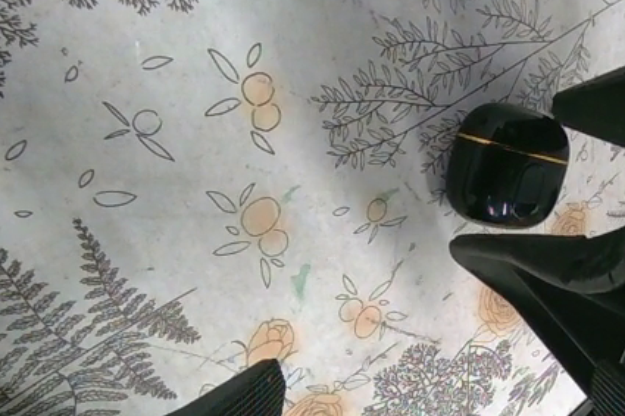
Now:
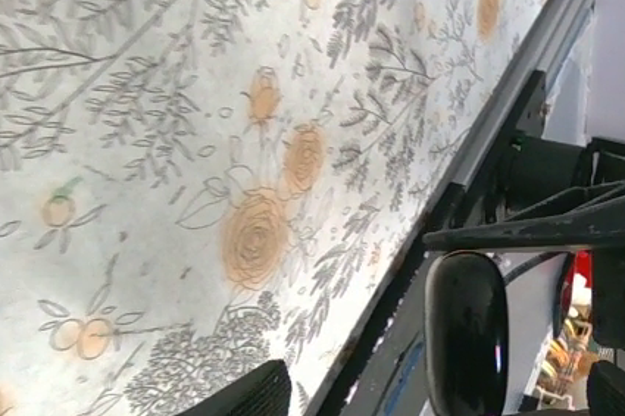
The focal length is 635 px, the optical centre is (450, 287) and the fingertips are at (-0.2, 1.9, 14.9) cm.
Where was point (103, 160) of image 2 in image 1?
[417, 182]
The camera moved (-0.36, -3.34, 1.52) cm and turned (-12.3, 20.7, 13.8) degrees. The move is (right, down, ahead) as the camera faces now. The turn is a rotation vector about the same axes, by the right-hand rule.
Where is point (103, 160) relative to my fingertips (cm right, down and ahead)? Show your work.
In image 1: (417, 182)
Lens distortion: small
Corrected for the turn = (417, 182) rotated by (12.3, -20.7, -13.8) degrees = (115, 59)
Shift in y = 59 − 160 = -101 px
Pixels from centre = 59 − 287 = -228 px
Depth = (focal length × move down − pixels from centre × move ahead) ÷ shift = (635 × (-3.34) − (-228) × 1.52) ÷ (-101) = (-2120.9 − (-346.56)) ÷ (-101) = -1774.34 ÷ (-101) = 17.6 cm
Right of the camera = (x − centre x) × depth ÷ focal length = (103 − 450) × 17.6 ÷ 635 = -9.6 cm
Down from the camera = (y − centre y) × depth ÷ focal length = (160 − 287) × 17.6 ÷ 635 = -3.5 cm
From the fingertips = (right, down, depth) − fingertips = (-9.6, -3.5, 17.6) − (-0.2, 1.9, 14.9) = (-9.4, -5.4, 2.7) cm
Between the fingers? no
